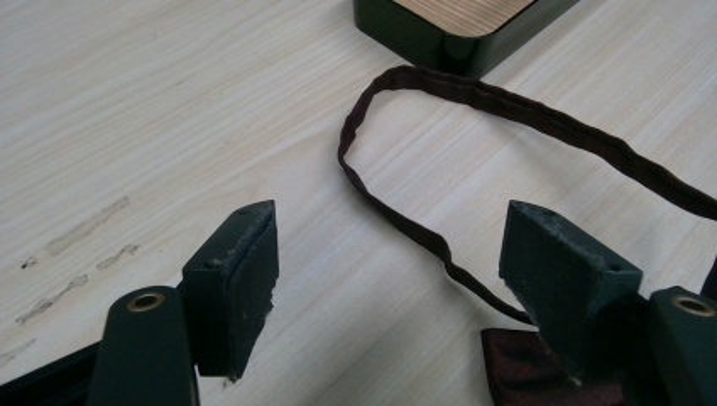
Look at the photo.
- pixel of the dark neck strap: 474,88
